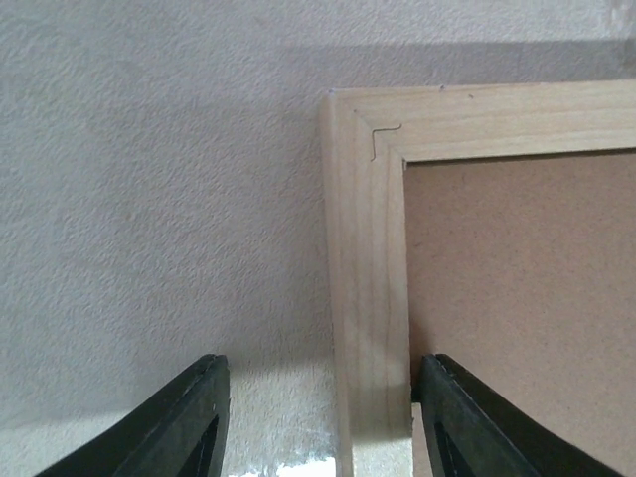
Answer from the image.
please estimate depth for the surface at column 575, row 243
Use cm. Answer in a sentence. The estimated depth of the surface at column 575, row 243 from the camera is 10.6 centimetres.
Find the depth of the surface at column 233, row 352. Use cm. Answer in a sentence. Seen from the camera, the surface at column 233, row 352 lies at a depth of 9.7 centimetres.
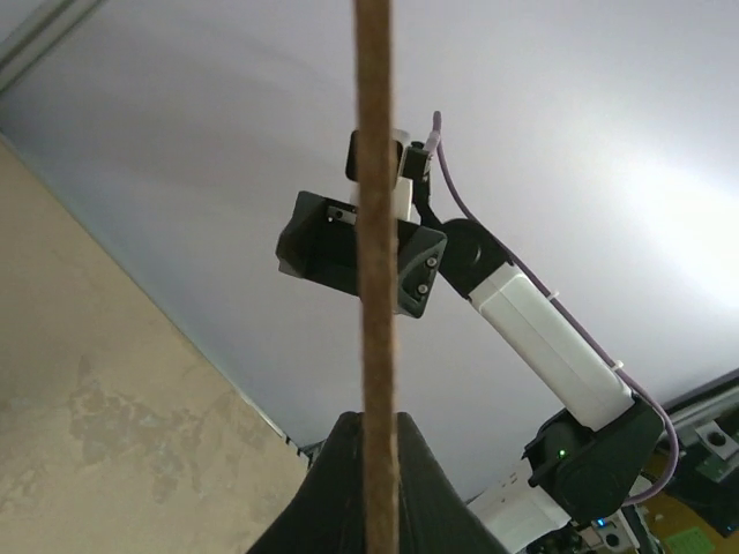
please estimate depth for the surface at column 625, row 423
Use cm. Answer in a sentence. The estimated depth of the surface at column 625, row 423 from the camera is 40.3 centimetres.
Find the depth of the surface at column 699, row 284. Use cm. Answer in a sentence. Seen from the camera, the surface at column 699, row 284 lies at a depth of 68.9 centimetres.
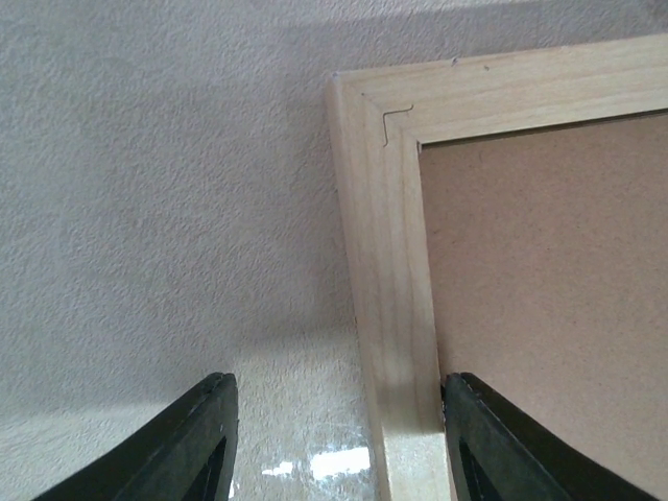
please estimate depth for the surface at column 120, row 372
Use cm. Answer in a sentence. The estimated depth of the surface at column 120, row 372 from the camera is 9.7 centimetres.
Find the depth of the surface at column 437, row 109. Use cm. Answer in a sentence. Seen from the camera, the surface at column 437, row 109 lies at a depth of 8.1 centimetres.
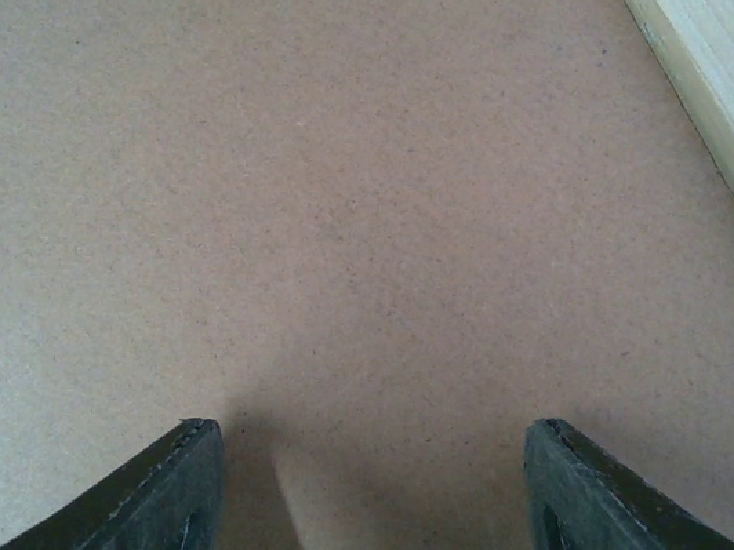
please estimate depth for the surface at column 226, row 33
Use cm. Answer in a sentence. The estimated depth of the surface at column 226, row 33 from the camera is 12.4 centimetres.
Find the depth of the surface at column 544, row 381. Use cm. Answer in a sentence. Seen from the camera, the surface at column 544, row 381 lies at a depth of 10.5 centimetres.
